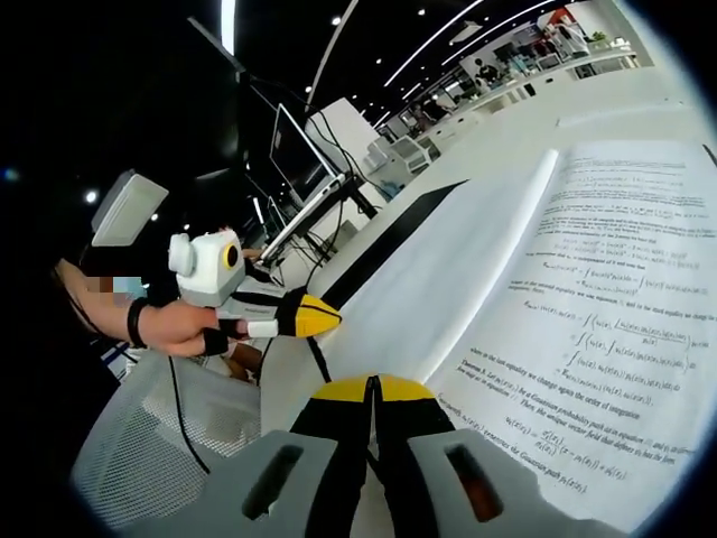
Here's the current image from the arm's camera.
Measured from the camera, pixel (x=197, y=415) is 181 mm away.
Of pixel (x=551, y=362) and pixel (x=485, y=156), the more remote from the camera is pixel (x=485, y=156).
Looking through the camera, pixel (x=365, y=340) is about 186 mm away.
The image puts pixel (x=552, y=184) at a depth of 138 mm.
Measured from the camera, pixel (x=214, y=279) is 190 mm away.
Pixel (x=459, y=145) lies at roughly 612 mm from the camera.
